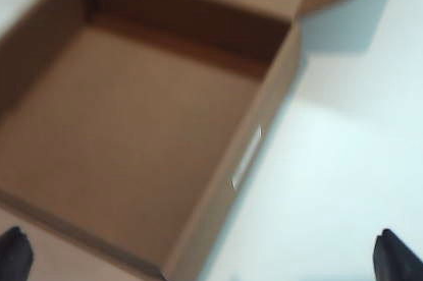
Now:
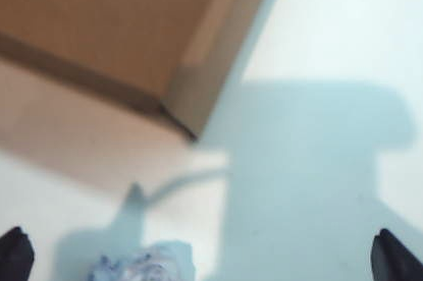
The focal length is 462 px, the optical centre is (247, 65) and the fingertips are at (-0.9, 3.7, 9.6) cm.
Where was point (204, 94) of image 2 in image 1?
[188, 268]
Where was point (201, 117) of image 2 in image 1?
out of view
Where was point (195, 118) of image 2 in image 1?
out of view
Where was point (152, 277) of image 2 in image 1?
out of view
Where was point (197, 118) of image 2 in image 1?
out of view
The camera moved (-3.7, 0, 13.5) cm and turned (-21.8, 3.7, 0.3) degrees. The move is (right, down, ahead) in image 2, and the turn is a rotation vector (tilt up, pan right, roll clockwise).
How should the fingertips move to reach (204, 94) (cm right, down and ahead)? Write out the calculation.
Same point in image 1: (188, 268)
Lens distortion: small
With the camera's turn undone = (188, 268) rotated by (21.8, -3.7, -0.3) degrees = (164, 82)
Parallax in x = 164 - 204 = -40 px
Pixels from centre = 164 - 247 = -83 px
Depth = (focal length · move right - pixels from centre · move ahead) / parallax = (462 · (-3.7) - (-83) · 13.5) / (-40) = (-1709.4 - (-1120.5)) / (-40) = -588.9 / (-40) = 14.7 cm
Right of the camera = (x - centre x) · depth / focal length = (204 - 247) · 14.7 / 462 = -1.4 cm
Down from the camera = (y - centre y) · depth / focal length = (94 - 65) · 14.7 / 462 = 0.9 cm
From the fingertips = (right, down, depth) - fingertips = (-1.4, 0.9, 14.7) - (-0.9, 3.7, 9.6) = (-0.5, -2.8, 5.1) cm
Between the fingers? no
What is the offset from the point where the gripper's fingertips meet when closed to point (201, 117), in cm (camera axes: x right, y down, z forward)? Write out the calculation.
Same point in image 1: out of view, so can't triangulate
Estimated depth ≈ 15.7 cm
Right of the camera = (x - centre x) · depth / focal length = (201 - 247) · 15.7 / 462 = -1.6 cm
Down from the camera = (y - centre y) · depth / focal length = (117 - 65) · 15.7 / 462 = 1.8 cm
From the fingertips = (right, down, depth) - fingertips = (-1.6, 1.8, 15.7) - (-0.9, 3.7, 9.6) = (-0.7, -1.9, 6.1) cm
Between the fingers? no
